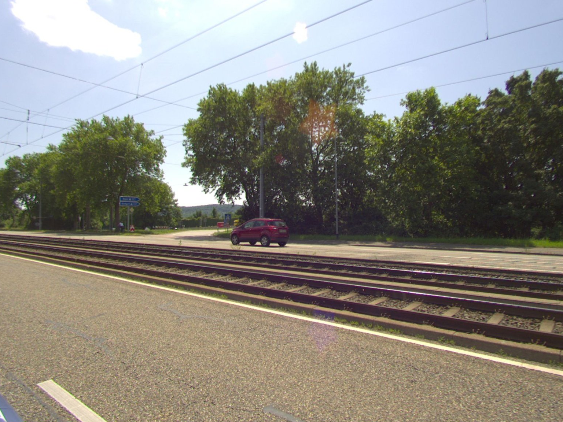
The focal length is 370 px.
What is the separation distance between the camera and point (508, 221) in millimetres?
25424

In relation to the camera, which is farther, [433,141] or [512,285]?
[433,141]

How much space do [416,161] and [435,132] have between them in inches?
105

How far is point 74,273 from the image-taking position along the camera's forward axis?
34.0 ft

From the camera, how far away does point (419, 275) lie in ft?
33.6

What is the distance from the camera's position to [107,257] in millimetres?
15483

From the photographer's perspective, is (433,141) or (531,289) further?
(433,141)

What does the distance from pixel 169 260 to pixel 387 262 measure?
8680 millimetres

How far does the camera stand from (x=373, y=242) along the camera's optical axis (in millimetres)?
26426

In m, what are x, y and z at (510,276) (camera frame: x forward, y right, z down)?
(9.33, 5.80, 1.62)

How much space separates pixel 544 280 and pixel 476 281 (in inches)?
58.7

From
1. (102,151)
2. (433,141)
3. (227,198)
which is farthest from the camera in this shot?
(102,151)

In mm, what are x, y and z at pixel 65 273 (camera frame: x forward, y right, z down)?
(10348, -6143, 1740)

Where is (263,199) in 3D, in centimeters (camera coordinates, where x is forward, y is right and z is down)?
(3507, -175, -113)

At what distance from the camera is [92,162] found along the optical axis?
160 ft

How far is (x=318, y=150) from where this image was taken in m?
36.2

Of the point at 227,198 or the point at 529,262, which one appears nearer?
the point at 529,262

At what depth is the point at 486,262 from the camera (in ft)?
44.0

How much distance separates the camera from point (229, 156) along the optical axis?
41.6 metres

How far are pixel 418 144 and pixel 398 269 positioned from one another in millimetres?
15571

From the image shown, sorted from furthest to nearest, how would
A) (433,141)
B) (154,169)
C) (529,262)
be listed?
(154,169) → (433,141) → (529,262)

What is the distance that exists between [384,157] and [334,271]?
58.2 feet

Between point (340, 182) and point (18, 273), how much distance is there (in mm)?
24582
